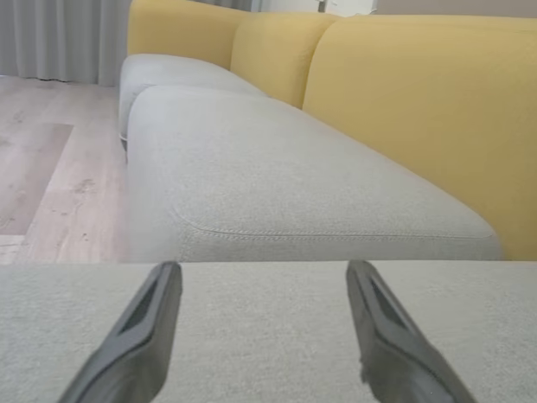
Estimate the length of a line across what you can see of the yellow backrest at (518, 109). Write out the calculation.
True span ~ 42.4 cm
Endpoints: (503, 248), (528, 19)
Span in pixels = sqrt((528 - 503)**2 + (248 - 19)**2) = 230 px
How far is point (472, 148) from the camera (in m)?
0.80
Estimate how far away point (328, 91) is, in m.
1.38
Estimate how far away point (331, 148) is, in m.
0.87
